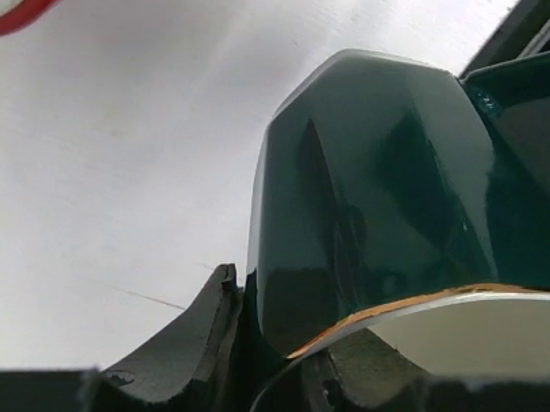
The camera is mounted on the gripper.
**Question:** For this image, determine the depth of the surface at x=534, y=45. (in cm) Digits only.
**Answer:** 26.7

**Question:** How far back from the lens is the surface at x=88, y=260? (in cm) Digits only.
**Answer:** 31.7

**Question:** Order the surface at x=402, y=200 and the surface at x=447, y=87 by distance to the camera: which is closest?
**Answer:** surface at x=402, y=200

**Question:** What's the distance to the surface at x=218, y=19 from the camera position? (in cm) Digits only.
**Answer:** 23.9

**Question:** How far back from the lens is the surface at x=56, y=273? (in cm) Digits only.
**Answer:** 32.1

